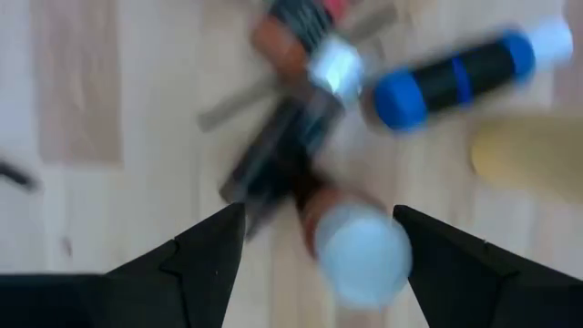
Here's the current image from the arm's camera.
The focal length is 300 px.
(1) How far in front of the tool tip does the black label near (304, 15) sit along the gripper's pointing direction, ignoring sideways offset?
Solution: 5.8 cm ahead.
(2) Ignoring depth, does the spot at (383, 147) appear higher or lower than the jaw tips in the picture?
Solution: In the picture, the spot at (383, 147) appears higher than the jaw tips.
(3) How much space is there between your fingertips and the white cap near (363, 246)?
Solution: I estimate 3.0 cm.
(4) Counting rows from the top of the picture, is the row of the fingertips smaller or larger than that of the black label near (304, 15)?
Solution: The row number is larger for the fingertips.
